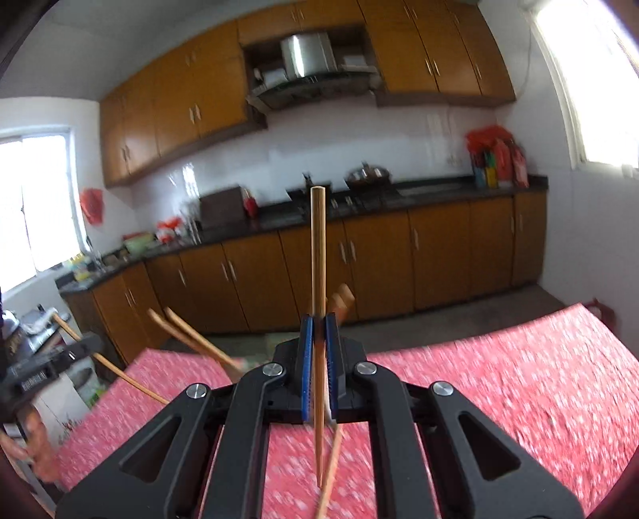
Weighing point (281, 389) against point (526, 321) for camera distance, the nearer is point (281, 389).
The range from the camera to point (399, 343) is 1.3 m.
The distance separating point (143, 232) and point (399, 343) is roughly 2.5 m.
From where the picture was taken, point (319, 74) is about 1.2 m away.
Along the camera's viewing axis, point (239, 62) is 1.2 m out.
